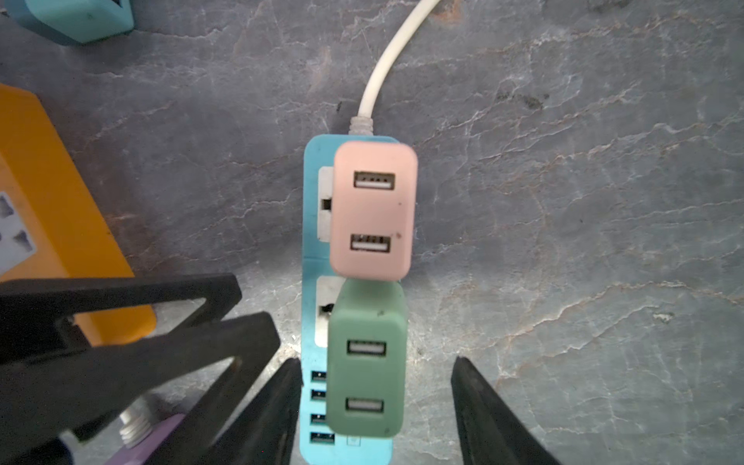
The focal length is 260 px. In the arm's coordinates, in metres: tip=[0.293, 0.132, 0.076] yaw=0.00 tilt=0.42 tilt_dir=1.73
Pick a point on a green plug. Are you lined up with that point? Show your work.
Green plug: pixel (368, 325)
Spot straight below the gripper: (372, 373)
Gap right in the picture ≈ 0.000 m
Gap up in the picture ≈ 0.022 m
Picture right, in the arm's axes = (cos(yaw), sin(yaw)) = (cos(0.00), sin(0.00)) = (1.000, 0.000)
Picture up, in the arm's axes = (-sin(yaw), cos(yaw)) = (0.000, 1.000)
Move = gap right * picture right + gap up * picture up = 0.000 * (1.000, 0.000) + 0.022 * (0.000, 1.000) = (0.000, 0.022) m
Target = tip + move = (0.293, 0.132) + (0.000, 0.022) = (0.293, 0.154) m
Length of the move = sqrt(0.000^2 + 0.022^2) = 0.022 m
Lined up (within 0.02 m)? 0.022 >= 0.02, so no
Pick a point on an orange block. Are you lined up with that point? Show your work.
Orange block: pixel (71, 246)
Spot straight below the gripper: (372, 373)
Gap right in the picture ≈ -0.167 m
Gap up in the picture ≈ 0.038 m
Picture right, in the arm's axes = (cos(yaw), sin(yaw)) = (cos(0.00), sin(0.00)) = (1.000, 0.000)
Picture up, in the arm's axes = (-sin(yaw), cos(yaw)) = (0.000, 1.000)
Move = gap right * picture right + gap up * picture up = -0.167 * (1.000, 0.000) + 0.038 * (0.000, 1.000) = (-0.167, 0.038) m
Target = tip + move = (0.293, 0.132) + (-0.167, 0.038) = (0.126, 0.170) m
Length of the move = sqrt((-0.167)^2 + 0.038^2) = 0.171 m
Lined up (within 0.02 m)? 0.171 >= 0.02, so no
